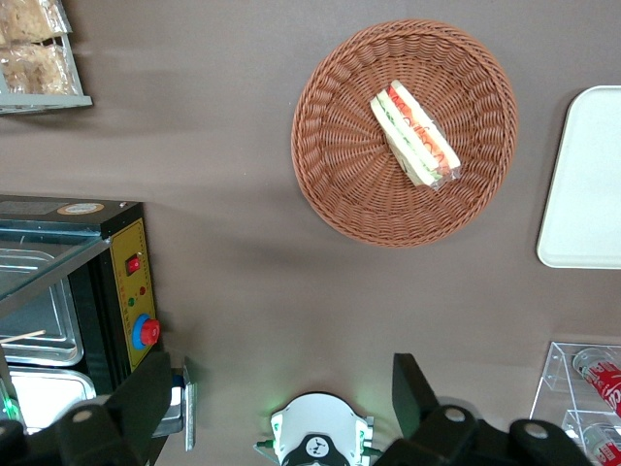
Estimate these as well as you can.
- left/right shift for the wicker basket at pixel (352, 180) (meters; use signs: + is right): 0.073
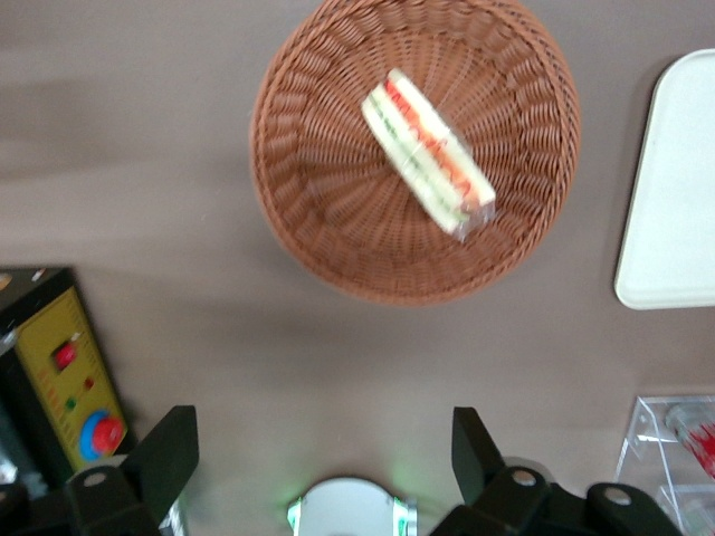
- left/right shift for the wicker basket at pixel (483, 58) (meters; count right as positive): 0.124
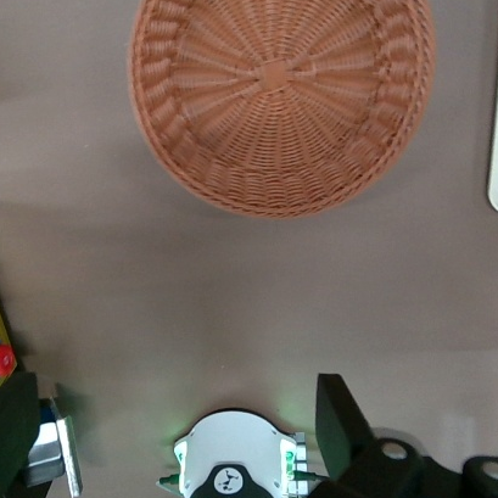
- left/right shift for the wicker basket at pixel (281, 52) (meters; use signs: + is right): 0.082
